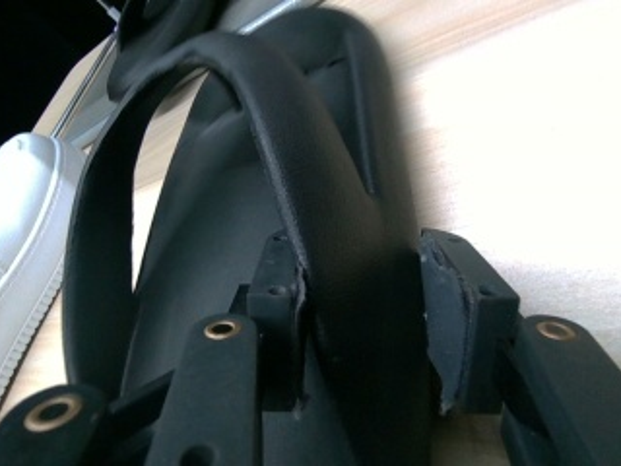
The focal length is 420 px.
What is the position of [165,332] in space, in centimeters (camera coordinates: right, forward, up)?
(-5.9, 17.5, -4.1)

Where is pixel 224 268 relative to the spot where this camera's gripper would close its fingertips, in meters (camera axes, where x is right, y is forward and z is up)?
(-0.048, 0.060, -0.006)

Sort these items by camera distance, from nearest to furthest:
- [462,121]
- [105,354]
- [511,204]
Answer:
[511,204] → [462,121] → [105,354]

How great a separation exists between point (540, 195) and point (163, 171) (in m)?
0.22

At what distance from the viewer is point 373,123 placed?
0.407 ft

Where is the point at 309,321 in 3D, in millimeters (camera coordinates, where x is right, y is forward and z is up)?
(0, 82, -17)

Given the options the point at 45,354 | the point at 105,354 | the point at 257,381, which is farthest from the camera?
the point at 45,354

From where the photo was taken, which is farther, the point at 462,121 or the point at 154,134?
the point at 154,134

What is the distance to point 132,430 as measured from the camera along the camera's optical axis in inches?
2.56

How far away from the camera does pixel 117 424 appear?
0.208 feet

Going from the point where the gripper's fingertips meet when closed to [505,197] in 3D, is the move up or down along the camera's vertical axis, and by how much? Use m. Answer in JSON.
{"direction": "up", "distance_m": 0.019}

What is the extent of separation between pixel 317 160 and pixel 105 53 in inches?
22.80

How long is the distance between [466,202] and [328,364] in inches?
2.81

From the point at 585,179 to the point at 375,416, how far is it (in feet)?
0.27

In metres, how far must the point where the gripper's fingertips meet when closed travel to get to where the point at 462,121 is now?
0.07

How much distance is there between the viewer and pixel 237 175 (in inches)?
7.55

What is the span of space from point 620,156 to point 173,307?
0.16m

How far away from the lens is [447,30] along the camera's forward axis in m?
0.17

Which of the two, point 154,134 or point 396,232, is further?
point 154,134

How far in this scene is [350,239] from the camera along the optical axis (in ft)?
0.29

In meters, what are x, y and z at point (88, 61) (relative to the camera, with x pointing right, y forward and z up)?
(-0.331, 0.637, 0.257)

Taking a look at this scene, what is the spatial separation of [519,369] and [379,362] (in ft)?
0.09

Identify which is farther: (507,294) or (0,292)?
(0,292)

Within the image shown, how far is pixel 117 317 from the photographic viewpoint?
0.601 ft

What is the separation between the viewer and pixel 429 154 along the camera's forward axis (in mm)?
143

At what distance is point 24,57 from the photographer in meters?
1.36

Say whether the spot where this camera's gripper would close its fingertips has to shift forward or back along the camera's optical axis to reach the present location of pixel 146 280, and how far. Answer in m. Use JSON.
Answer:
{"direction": "forward", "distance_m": 0.082}
